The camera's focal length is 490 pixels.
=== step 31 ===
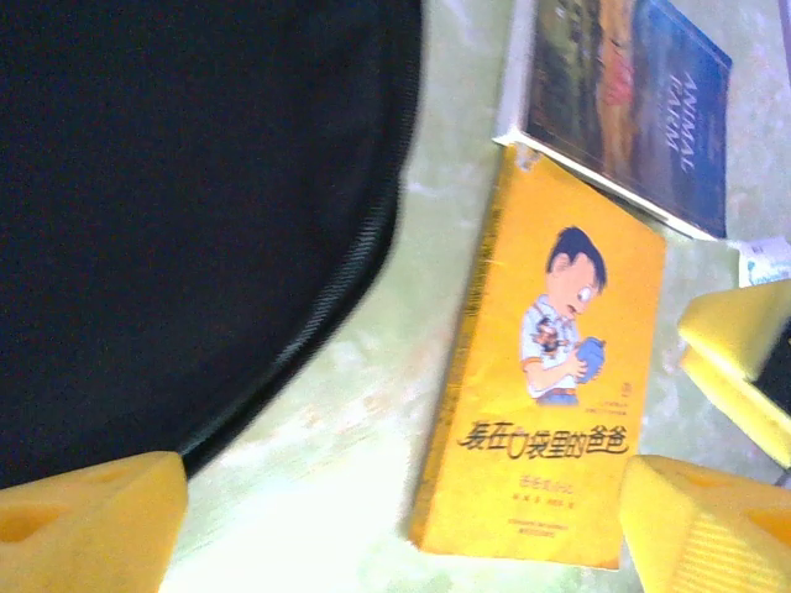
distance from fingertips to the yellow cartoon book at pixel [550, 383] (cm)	19.1
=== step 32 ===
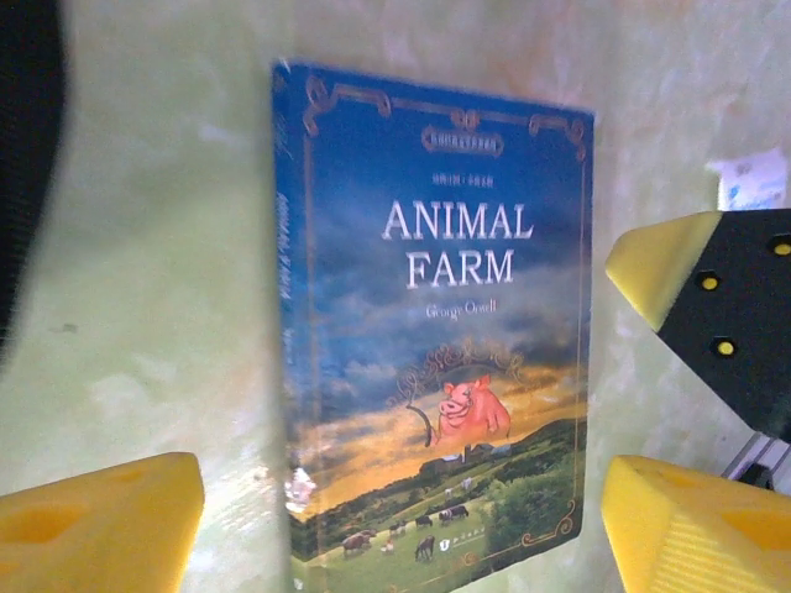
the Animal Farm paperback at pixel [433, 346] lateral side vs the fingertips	right
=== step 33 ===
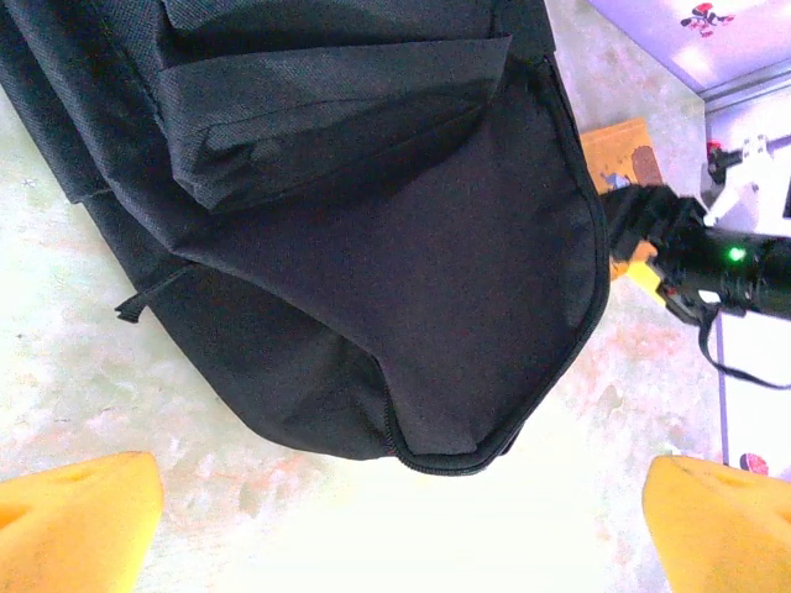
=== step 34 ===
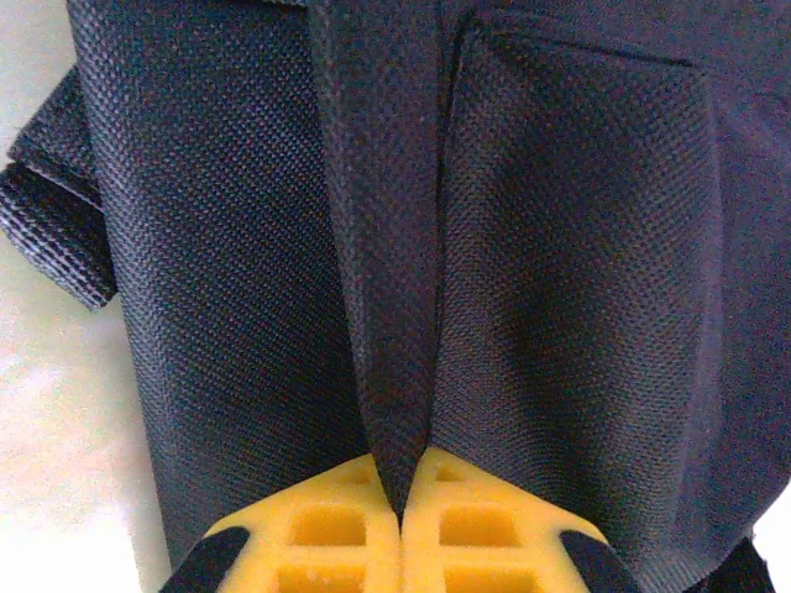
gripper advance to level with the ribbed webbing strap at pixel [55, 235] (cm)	0.9
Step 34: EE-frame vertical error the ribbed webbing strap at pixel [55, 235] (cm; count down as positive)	-4.0
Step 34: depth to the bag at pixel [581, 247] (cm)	9.0
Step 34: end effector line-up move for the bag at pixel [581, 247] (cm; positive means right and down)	3.3, -3.6
